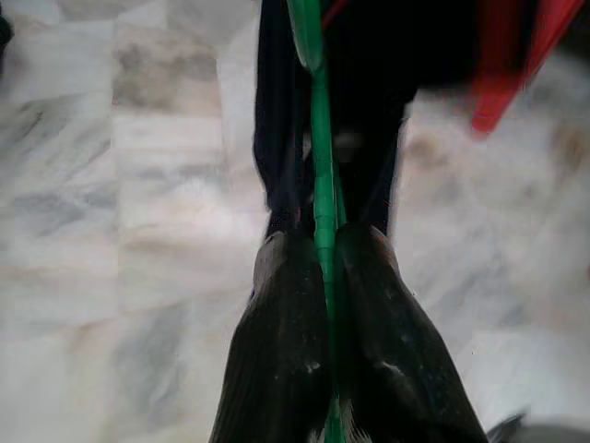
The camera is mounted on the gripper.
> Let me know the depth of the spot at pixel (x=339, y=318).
7.1 centimeters
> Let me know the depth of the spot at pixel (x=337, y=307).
7.4 centimeters
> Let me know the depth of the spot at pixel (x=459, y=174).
102.5 centimeters
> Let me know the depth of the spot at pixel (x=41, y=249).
87.8 centimeters
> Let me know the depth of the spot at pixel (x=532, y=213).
98.9 centimeters
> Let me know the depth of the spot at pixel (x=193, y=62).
110.8 centimeters
